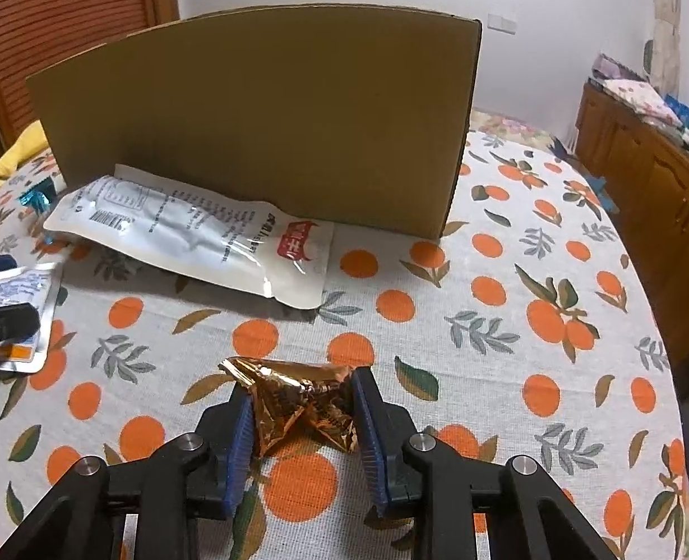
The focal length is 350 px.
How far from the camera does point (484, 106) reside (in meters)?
1.79

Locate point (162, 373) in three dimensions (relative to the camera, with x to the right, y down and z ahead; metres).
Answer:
(-0.077, 0.040, 0.128)

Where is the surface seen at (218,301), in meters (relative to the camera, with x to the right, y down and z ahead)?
(-0.060, 0.010, 0.158)

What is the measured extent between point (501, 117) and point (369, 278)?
4.518 ft

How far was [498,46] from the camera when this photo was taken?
4.885 feet

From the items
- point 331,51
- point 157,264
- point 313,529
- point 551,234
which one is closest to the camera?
point 313,529

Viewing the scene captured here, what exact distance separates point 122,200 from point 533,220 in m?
0.27

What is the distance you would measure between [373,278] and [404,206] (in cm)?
4.4

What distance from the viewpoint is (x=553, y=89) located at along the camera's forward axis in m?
1.57

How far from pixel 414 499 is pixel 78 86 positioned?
26.9 cm

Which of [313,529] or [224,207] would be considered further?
[224,207]

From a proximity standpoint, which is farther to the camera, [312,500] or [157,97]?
[157,97]

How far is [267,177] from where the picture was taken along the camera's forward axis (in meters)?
0.19

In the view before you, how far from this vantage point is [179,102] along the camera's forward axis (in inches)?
6.12

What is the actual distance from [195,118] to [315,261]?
0.342 ft

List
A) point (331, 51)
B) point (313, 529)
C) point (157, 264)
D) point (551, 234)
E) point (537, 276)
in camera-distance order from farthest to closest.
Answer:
point (551, 234) > point (537, 276) > point (157, 264) > point (331, 51) > point (313, 529)

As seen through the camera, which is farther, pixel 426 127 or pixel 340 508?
pixel 426 127

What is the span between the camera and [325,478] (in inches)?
4.13

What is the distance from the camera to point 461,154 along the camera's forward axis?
0.15 metres

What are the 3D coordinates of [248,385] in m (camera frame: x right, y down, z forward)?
(-0.030, 0.034, 0.103)

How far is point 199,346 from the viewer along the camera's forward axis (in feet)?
0.46

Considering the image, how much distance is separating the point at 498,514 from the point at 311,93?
0.565ft

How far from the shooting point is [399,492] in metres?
0.07
